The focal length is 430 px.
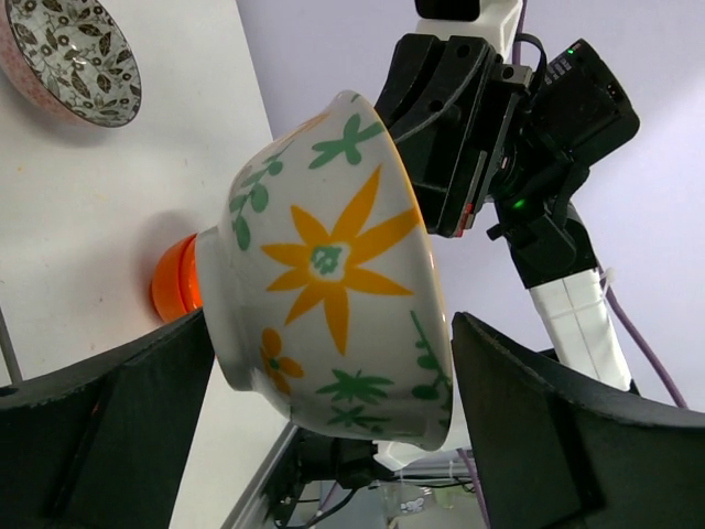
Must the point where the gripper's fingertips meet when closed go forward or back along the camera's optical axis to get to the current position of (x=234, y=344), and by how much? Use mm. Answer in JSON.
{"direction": "back", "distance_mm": 33}

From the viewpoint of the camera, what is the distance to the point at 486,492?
0.110m

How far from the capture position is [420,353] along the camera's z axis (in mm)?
99

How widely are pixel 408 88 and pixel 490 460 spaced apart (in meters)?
0.180

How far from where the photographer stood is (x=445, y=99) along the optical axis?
0.207m

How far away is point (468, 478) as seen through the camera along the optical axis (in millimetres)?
892

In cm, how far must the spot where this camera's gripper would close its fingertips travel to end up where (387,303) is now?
5.5

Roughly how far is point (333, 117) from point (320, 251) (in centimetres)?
3.8

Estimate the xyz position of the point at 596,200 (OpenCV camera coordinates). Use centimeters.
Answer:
(40.9, -11.2, 71.3)

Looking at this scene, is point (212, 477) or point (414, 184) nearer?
point (414, 184)

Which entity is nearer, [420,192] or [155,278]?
[420,192]

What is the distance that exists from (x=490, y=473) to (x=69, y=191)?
15.57 inches

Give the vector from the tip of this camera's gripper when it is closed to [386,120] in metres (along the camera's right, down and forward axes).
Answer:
(0.023, -0.090, 0.062)

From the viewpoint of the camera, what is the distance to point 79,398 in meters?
0.075

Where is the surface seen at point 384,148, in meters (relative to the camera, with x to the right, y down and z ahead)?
(0.008, -0.027, 0.099)

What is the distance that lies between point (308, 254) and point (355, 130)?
0.032 meters

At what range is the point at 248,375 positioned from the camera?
12.1 cm

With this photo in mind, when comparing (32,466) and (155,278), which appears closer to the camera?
(32,466)

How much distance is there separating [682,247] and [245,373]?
815mm

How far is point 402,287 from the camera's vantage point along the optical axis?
0.096m

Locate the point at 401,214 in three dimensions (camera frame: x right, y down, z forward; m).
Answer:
(0.011, -0.012, 0.095)

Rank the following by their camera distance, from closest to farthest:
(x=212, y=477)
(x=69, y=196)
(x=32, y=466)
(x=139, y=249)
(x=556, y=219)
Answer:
1. (x=32, y=466)
2. (x=556, y=219)
3. (x=69, y=196)
4. (x=139, y=249)
5. (x=212, y=477)

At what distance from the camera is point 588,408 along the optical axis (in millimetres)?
67

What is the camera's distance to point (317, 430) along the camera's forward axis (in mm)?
120

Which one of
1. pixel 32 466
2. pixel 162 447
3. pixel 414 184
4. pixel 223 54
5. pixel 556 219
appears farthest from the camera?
pixel 223 54

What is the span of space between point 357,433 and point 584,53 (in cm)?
27.1

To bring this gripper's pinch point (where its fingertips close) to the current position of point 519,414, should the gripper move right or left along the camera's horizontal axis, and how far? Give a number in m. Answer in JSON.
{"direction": "right", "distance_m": 0.041}
